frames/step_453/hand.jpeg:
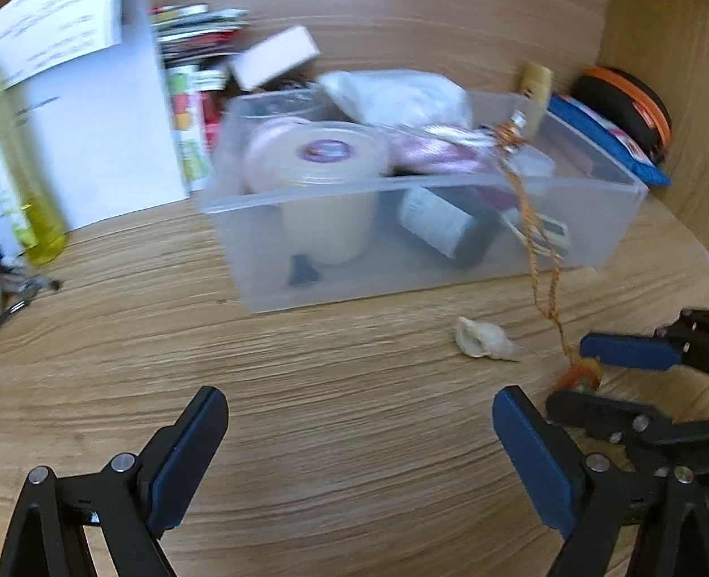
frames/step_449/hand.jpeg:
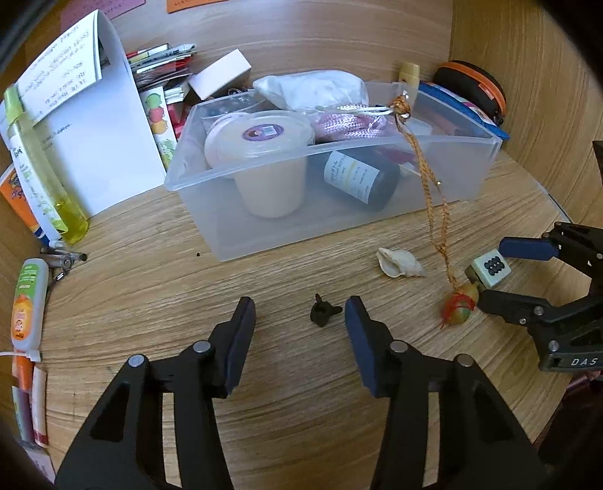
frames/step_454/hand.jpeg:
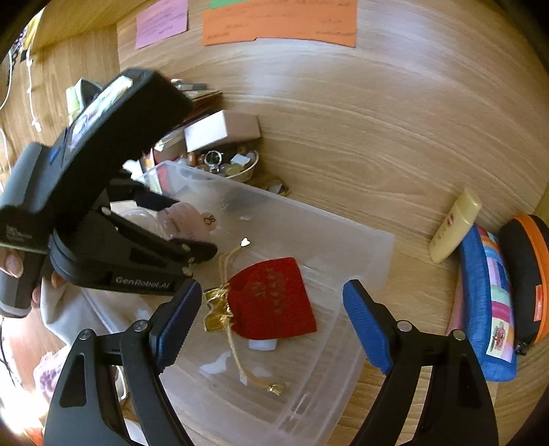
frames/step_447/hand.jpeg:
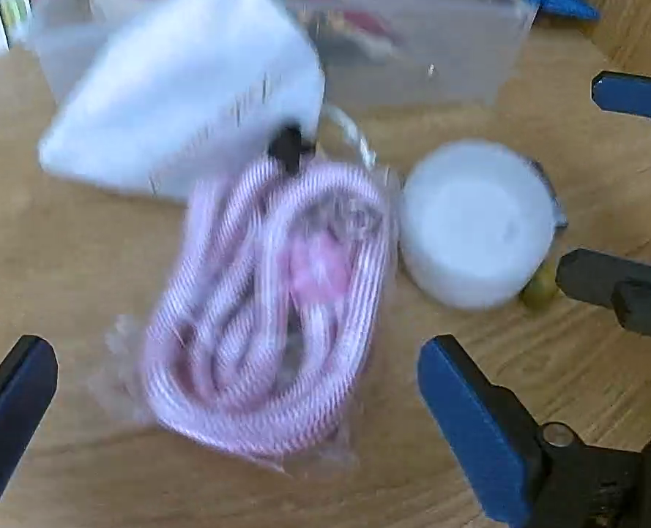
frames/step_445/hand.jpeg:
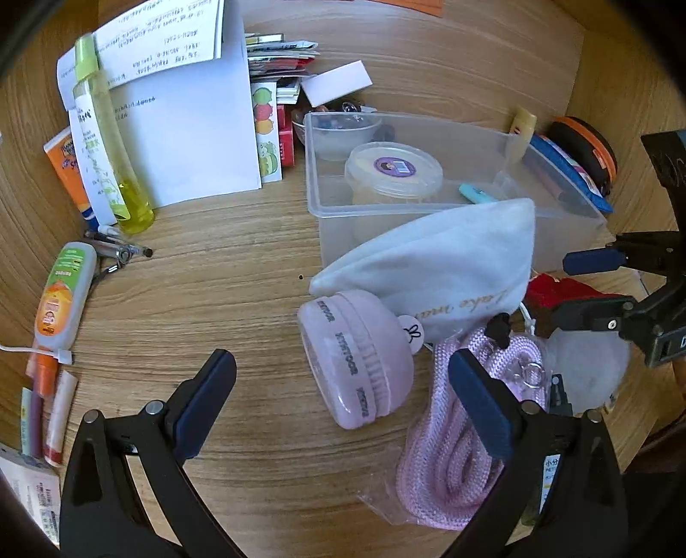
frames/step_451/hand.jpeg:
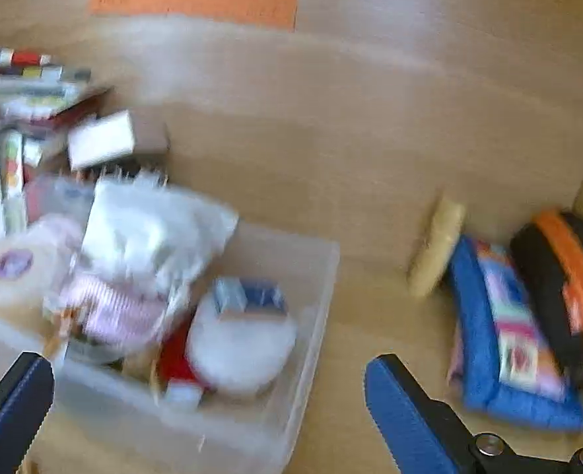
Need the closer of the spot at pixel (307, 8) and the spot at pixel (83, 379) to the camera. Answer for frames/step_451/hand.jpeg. The spot at pixel (83, 379)
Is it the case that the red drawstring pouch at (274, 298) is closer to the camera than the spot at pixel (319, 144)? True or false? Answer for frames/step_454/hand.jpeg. True
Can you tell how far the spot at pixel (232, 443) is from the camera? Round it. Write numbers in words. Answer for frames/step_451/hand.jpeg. Fifteen centimetres
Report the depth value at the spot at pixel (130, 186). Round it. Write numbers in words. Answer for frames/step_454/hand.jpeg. Sixteen centimetres
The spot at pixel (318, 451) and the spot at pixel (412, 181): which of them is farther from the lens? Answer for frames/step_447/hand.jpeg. The spot at pixel (412, 181)
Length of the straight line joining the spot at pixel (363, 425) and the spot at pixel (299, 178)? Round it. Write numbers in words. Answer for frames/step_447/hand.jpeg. Nine centimetres
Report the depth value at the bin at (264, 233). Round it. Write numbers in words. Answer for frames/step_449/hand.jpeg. Fifteen centimetres
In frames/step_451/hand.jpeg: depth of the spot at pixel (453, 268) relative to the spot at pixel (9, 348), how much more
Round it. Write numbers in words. Eighteen centimetres
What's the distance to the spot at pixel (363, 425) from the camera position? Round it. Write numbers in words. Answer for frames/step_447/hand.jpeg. Sixteen centimetres
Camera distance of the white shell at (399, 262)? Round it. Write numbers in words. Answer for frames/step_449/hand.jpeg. Fourteen centimetres
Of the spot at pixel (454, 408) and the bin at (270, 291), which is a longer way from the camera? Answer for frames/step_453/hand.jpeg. The bin at (270, 291)
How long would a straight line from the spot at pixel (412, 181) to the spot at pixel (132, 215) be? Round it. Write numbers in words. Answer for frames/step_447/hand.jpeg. Twelve centimetres
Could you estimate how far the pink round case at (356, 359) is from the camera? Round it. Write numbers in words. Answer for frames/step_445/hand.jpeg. Nine centimetres
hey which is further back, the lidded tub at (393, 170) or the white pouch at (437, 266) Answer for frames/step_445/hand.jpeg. The lidded tub
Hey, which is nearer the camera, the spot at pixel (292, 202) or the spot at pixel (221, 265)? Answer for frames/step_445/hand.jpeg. The spot at pixel (221, 265)
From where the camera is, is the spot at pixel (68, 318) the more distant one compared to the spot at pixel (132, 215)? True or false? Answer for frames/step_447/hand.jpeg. False
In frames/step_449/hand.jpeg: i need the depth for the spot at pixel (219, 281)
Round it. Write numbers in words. Fifteen centimetres
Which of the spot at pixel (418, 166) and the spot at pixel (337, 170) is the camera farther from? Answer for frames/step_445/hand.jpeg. The spot at pixel (337, 170)
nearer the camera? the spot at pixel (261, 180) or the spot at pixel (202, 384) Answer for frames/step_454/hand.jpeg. The spot at pixel (202, 384)
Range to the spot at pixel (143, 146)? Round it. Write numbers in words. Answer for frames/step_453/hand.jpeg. Twenty-two centimetres
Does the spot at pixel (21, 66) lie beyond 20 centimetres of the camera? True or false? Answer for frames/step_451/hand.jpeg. True
